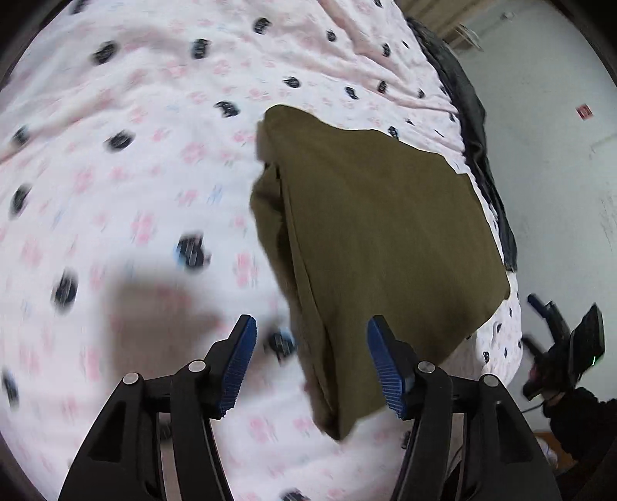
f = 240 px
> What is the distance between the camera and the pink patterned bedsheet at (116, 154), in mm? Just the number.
158
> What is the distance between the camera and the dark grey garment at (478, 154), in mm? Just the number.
537
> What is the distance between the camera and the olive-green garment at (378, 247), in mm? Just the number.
227
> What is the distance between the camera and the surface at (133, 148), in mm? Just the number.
168
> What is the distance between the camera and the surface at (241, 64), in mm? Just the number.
241
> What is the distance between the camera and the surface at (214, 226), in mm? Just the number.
196
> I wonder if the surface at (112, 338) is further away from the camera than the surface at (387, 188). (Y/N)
N
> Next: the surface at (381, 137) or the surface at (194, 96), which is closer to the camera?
surface at (194, 96)
